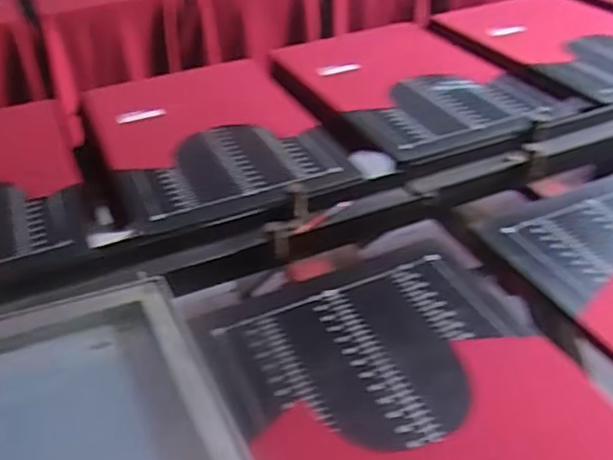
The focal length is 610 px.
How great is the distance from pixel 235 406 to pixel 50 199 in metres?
0.53

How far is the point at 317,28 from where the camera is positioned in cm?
199.5

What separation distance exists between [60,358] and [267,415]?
23.9 centimetres

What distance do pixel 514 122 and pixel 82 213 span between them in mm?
781

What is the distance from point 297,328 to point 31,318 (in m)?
0.32

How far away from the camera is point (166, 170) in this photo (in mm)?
1055

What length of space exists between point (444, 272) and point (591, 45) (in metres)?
0.85

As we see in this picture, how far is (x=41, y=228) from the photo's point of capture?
36.89 inches

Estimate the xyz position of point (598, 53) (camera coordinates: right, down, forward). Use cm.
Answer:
(62.8, -38.0, 136.4)

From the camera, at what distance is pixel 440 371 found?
0.70 m

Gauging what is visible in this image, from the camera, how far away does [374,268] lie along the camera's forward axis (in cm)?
84.4

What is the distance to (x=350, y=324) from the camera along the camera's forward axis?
2.536 feet

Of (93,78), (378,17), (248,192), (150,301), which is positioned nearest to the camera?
(150,301)

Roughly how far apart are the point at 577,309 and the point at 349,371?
31.2cm

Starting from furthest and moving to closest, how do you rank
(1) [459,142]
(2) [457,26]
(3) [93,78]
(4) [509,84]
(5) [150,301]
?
(3) [93,78], (2) [457,26], (4) [509,84], (1) [459,142], (5) [150,301]

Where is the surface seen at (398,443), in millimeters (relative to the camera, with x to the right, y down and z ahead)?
(95, 223, 646)

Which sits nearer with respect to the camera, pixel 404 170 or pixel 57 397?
pixel 57 397

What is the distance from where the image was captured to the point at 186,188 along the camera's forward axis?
3.317ft

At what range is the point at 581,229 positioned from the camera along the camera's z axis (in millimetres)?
909

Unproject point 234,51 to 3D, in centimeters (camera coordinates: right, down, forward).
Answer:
(-22.8, -56.3, 192.6)

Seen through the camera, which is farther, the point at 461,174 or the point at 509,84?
the point at 509,84

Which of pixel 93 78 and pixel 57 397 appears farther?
pixel 93 78

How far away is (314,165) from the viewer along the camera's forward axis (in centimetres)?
106.2
